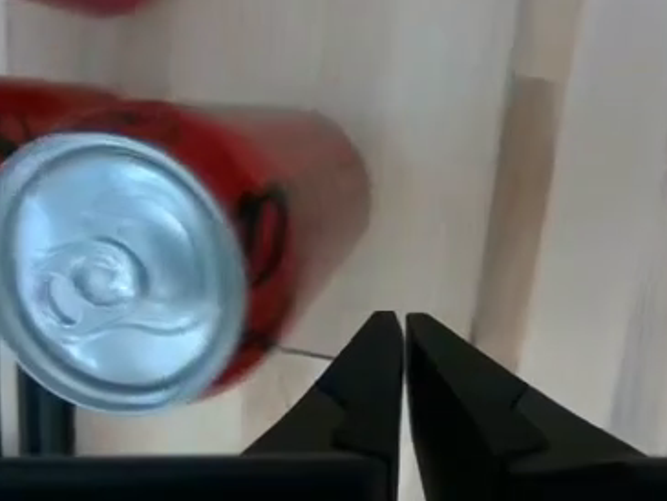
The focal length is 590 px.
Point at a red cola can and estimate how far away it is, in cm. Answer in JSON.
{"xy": [170, 220], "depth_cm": 10.6}
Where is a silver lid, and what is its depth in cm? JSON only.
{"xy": [110, 267], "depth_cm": 10.8}
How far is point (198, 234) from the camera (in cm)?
10.6
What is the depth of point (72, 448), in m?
0.32
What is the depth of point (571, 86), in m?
0.24
